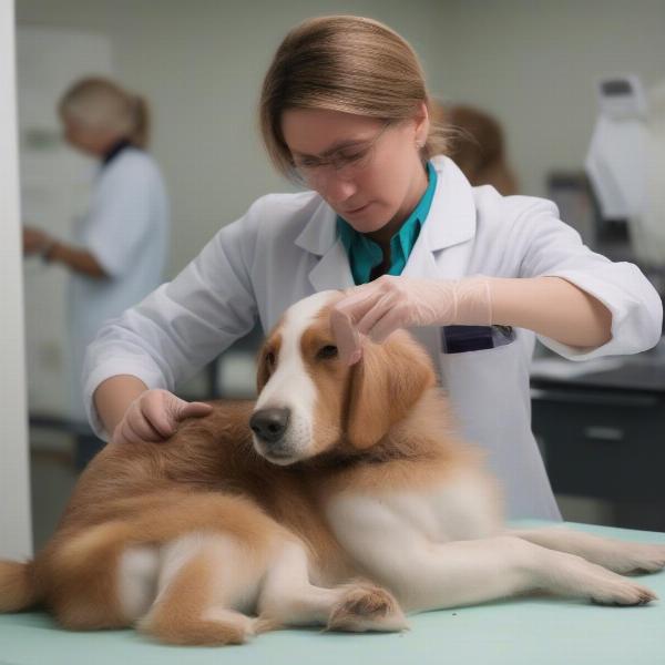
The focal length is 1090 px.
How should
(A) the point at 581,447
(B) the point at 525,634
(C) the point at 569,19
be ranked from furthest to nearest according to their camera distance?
(C) the point at 569,19 → (A) the point at 581,447 → (B) the point at 525,634

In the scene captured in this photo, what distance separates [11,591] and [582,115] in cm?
303

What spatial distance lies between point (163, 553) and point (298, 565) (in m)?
0.14

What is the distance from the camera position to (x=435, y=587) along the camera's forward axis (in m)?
1.15

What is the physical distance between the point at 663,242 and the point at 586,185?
1.06ft

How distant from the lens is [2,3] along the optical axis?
209 cm

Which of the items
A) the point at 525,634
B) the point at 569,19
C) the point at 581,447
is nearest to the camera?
the point at 525,634

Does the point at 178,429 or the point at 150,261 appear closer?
the point at 178,429

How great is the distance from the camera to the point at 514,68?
399cm

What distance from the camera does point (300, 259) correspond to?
5.30ft

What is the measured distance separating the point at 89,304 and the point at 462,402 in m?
2.34

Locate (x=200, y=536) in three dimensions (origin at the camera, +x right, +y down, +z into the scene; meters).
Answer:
(-0.14, 0.21, 1.12)

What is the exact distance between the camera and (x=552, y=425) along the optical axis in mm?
3307

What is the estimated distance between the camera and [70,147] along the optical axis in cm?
357

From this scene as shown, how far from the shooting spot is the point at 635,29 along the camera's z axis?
147 inches

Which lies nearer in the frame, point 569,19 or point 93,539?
point 93,539

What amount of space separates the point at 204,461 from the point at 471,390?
16.3 inches

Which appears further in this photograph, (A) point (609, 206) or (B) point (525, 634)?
(A) point (609, 206)

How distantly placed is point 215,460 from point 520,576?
362 millimetres

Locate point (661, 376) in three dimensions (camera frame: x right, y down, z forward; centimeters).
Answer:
(99, 13, 329)

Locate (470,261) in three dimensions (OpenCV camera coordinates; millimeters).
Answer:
(197, -102, 1558)

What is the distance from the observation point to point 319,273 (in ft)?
5.07

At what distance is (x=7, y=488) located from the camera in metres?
2.18
